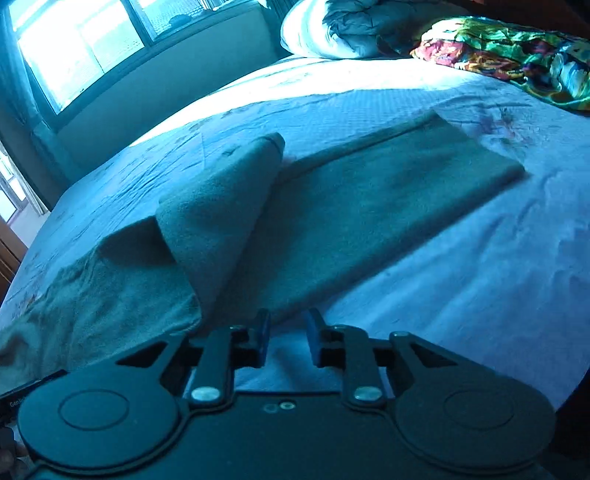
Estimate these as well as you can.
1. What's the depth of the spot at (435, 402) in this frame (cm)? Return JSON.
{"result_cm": 4.9}
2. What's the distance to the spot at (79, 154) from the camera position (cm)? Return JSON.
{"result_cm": 132.5}
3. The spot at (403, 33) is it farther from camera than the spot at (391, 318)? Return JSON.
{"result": true}
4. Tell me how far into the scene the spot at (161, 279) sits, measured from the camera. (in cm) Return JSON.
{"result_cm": 23.6}
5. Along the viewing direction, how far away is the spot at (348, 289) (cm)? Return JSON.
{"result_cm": 16.4}
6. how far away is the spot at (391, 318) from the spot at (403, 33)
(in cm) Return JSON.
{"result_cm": 74.3}
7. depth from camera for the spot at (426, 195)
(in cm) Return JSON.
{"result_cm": 18.6}
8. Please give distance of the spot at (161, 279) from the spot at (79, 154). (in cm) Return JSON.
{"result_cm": 180.2}
